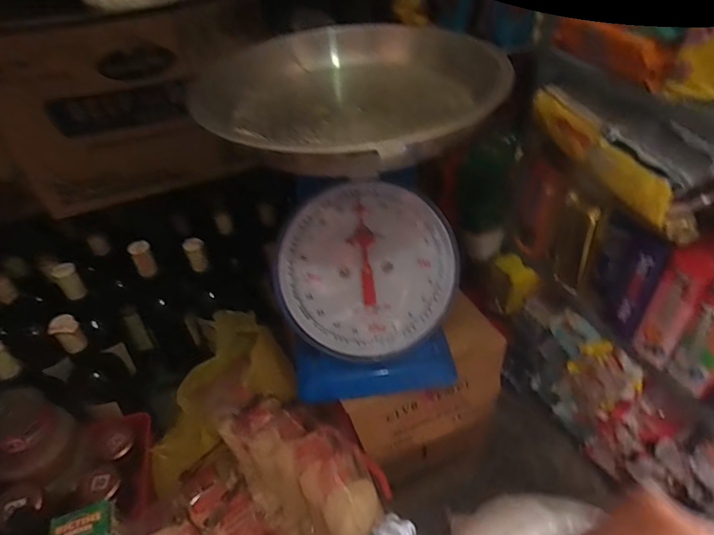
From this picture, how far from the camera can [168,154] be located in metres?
0.762

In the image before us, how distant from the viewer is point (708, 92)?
1.471 ft

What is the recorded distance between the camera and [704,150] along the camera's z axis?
1.630ft

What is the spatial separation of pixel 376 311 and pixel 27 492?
0.545 meters

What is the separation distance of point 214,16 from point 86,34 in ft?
0.572

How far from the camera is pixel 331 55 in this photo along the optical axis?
0.504 meters

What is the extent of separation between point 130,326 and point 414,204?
663mm

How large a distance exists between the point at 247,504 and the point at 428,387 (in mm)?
287

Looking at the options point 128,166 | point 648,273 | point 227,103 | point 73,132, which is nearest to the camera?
point 227,103

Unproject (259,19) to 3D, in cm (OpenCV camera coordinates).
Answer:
(-13.9, -35.3, 65.9)

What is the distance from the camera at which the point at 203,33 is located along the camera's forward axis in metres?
0.610

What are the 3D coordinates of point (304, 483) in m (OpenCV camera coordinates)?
(-0.064, 0.263, 0.564)

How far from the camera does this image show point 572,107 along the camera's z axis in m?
0.578

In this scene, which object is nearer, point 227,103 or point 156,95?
point 227,103

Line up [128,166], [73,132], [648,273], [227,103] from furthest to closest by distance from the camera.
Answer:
[128,166] → [73,132] → [648,273] → [227,103]

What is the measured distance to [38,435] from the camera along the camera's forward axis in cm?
68.6

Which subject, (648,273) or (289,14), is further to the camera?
(289,14)

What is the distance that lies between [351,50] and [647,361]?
54.4 cm

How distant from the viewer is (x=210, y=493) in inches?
24.70

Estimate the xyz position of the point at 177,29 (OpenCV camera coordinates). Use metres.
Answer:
(-0.227, -0.302, 0.588)

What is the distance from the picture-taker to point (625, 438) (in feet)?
2.274

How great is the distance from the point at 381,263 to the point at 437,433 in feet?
0.824

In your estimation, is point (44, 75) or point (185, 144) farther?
point (185, 144)
